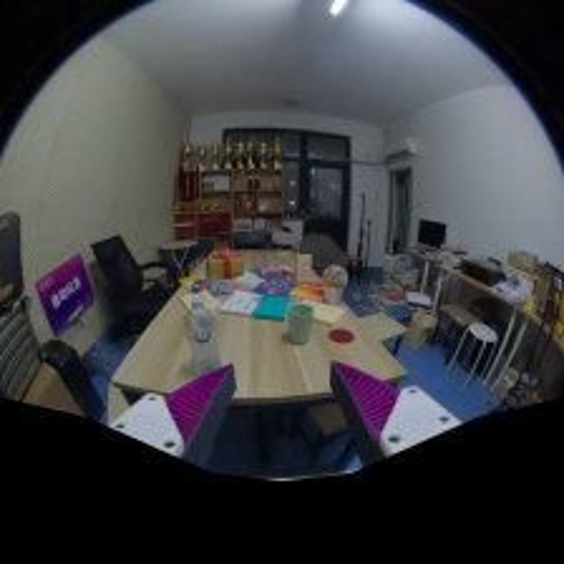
How much distance lies between point (278, 416) and the monitor near (434, 235), point to point? Roughly is fine. Answer: ~284 centimeters
Estimate the extra distance from the camera to point (313, 187) compared with the wooden table near (253, 358). Roughly is fine. Answer: ~316 centimeters
Point (310, 222) and point (139, 278): distance? Roughly is fine. Answer: ~311 centimeters
Camera-to-green cup range? Roughly is fine. Answer: ~66 centimeters
